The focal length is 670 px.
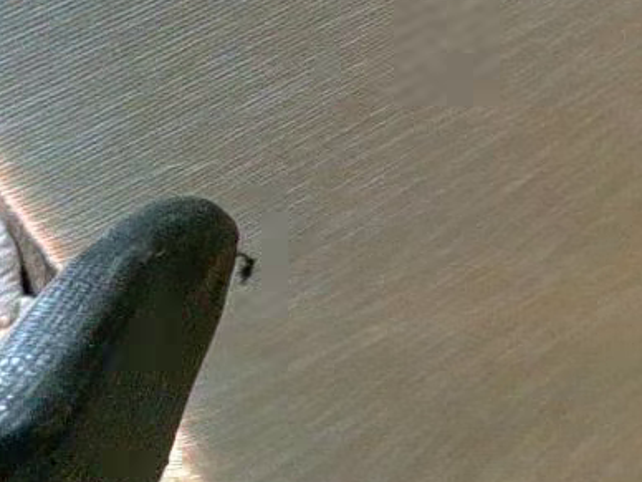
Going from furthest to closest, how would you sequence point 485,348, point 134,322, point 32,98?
point 485,348, point 32,98, point 134,322

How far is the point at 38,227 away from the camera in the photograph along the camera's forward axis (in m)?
0.21

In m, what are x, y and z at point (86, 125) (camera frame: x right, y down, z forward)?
(-0.069, -0.035, 0.204)

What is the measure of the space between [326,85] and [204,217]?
129 mm

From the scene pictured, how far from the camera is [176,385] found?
0.279 feet

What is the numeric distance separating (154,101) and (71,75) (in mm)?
24

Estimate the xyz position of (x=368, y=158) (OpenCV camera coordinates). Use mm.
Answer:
(16, -28, 222)

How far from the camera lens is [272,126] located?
0.21 m

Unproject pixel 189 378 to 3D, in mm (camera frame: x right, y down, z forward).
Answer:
(-17, 18, 92)

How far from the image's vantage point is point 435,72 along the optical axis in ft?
0.74

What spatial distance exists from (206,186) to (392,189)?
6.2cm

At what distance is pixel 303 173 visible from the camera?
21.7 centimetres

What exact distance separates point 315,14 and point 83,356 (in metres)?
0.17

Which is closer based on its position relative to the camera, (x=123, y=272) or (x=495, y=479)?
(x=123, y=272)

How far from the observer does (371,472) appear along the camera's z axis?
25.3 centimetres

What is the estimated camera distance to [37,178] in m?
0.20

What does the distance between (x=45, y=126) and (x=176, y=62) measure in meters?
0.04

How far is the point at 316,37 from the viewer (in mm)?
209

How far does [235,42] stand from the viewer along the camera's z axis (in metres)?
0.20

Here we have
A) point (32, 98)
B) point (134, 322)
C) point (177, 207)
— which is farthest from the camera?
point (32, 98)

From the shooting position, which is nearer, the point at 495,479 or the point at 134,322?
the point at 134,322

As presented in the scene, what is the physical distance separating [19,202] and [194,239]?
138 mm

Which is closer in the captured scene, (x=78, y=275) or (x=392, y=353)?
(x=78, y=275)
